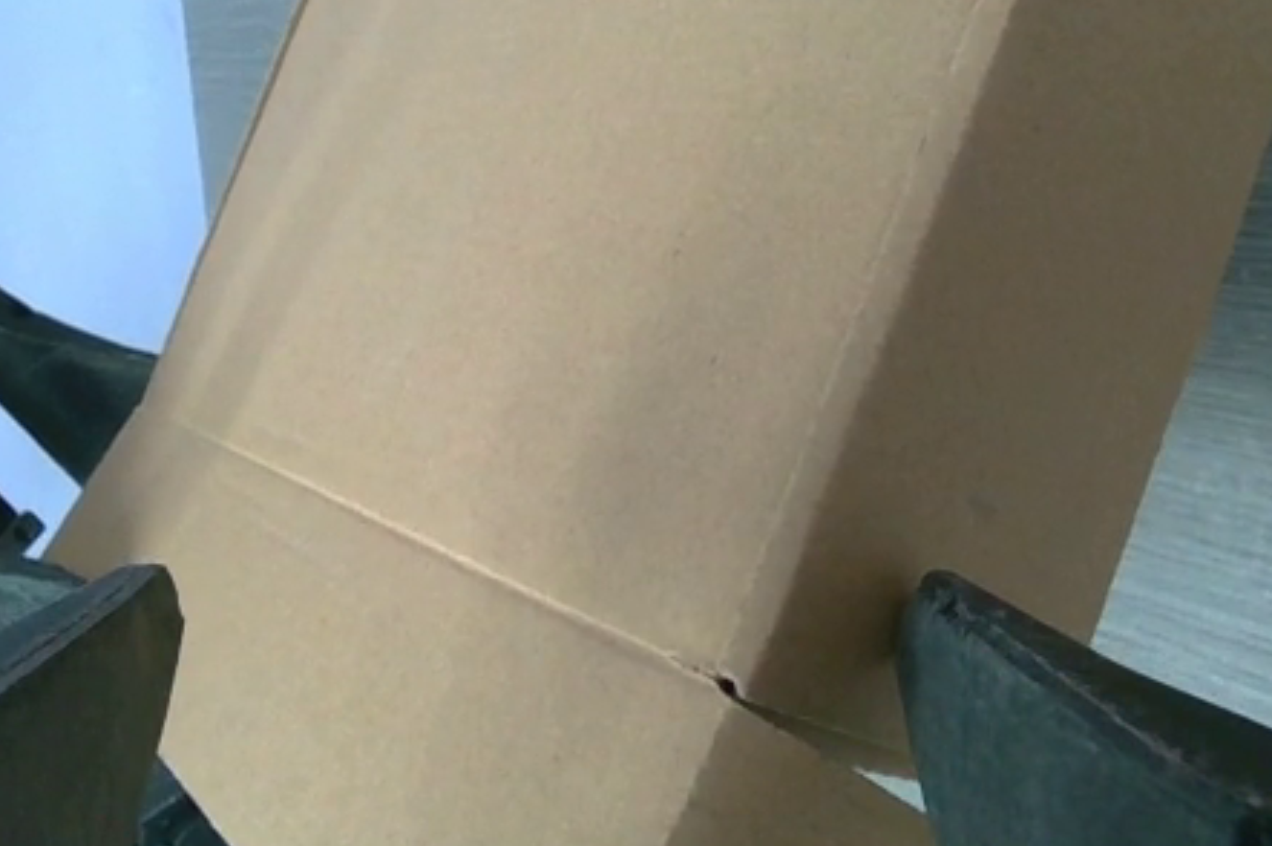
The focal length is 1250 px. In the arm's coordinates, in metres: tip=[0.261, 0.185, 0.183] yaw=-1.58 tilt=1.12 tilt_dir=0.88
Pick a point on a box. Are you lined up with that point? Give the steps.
Box: at (697, 300)
Where the gripper would land if lowered straight down: (629, 564)
Error right in the picture ≈ -0.010 m (measured parallel to the ground, though from here the point appears right of the landing spot)
Error up in the picture ≈ 0.030 m
Picture right, in the arm's axes = (cos(yaw), sin(yaw)) = (cos(-1.58), sin(-1.58)) = (-0.009, -1.000)
Picture up, in the arm's axes = (-sin(yaw), cos(yaw)) = (1.000, -0.009)
Move = error right * picture right + error up * picture up = -0.010 * (-0.009, -1.000) + 0.030 * (1.000, -0.009) = (0.030, 0.010) m
Goal = tip + move = (0.261, 0.185) + (0.030, 0.010) = (0.291, 0.195) m
Length of the move = sqrt(0.030^2 + 0.010^2) = 0.032 m
Lined up (within 0.02 m)? 0.032 >= 0.02, so no
